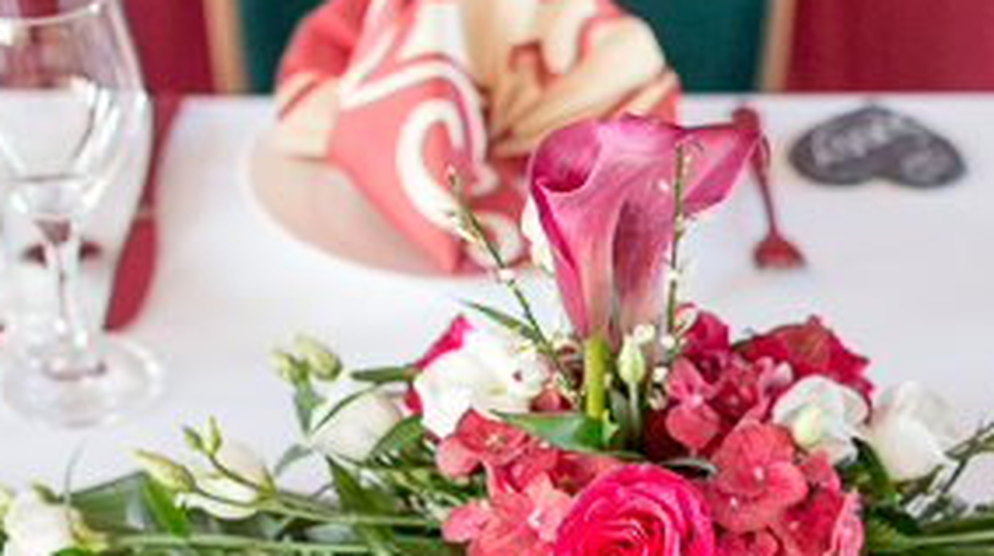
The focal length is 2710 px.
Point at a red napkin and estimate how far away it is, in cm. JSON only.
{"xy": [460, 85], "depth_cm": 122.7}
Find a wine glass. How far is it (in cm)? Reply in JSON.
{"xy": [50, 152], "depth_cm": 111.4}
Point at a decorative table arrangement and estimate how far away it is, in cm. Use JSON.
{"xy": [670, 522], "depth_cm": 89.4}
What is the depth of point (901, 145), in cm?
131.4
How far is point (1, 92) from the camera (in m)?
1.087
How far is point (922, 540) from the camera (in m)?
0.971
